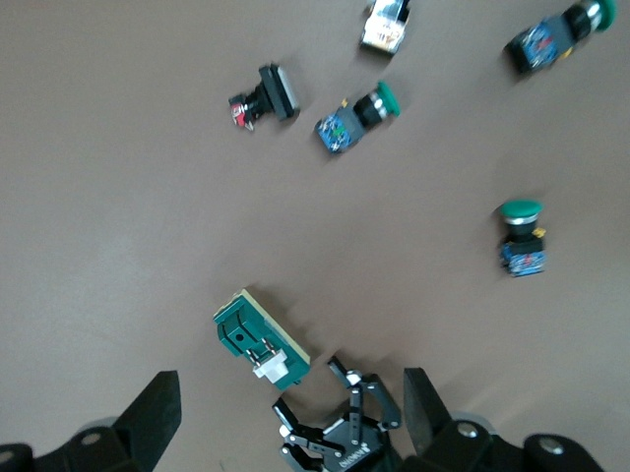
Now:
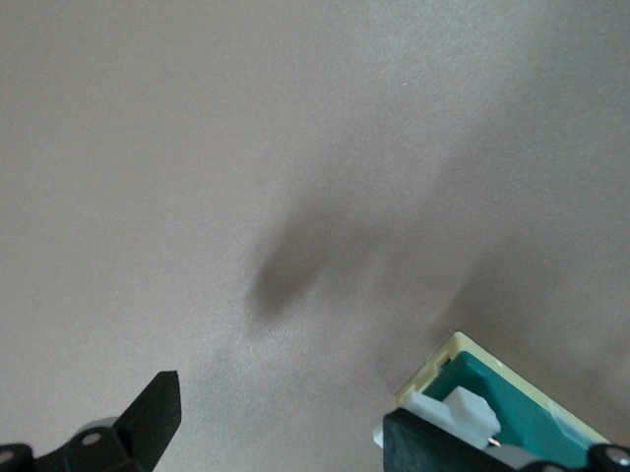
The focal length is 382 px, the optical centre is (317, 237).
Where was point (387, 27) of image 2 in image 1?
[238, 181]
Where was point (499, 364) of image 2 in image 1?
[254, 302]
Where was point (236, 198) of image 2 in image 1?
[169, 223]
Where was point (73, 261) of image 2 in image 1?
[81, 230]
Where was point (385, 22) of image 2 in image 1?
[237, 179]
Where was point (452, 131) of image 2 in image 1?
[253, 221]
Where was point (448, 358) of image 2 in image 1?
[236, 297]
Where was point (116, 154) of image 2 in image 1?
[117, 192]
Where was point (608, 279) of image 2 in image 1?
[293, 280]
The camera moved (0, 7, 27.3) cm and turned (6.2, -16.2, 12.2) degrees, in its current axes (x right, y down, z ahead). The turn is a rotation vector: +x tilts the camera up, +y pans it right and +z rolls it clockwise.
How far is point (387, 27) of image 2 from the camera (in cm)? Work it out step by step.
Match in image 1: (238, 181)
Lens distortion: small
Corrected for the turn = (238, 181) rotated by (-6.2, 16.2, -12.2) degrees = (341, 229)
Parallax in y = 229 - 27 = 202 px
Pixels from centre = 229 - 237 = -8 px
Depth = (focal length * move down - pixels from centre * move ahead) / parallax = (382 * 7 - (-8) * 27.3) / 202 = (2674 - (-218.4)) / 202 = 2892.4 / 202 = 14.3 cm
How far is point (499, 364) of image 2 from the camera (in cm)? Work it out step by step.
Match in image 1: (254, 302)
Lens distortion: small
Corrected for the turn = (254, 302) rotated by (-6.2, 16.2, -12.2) degrees = (382, 346)
Parallax in x = 382 - 499 = -117 px
Pixels from centre = 382 - 317 = 65 px
Depth = (focal length * move right - pixels from centre * move ahead) / parallax = (382 * 0 - 65 * 27.3) / (-117) = (0 - 1774.5) / (-117) = -1774.5 / (-117) = 15.2 cm
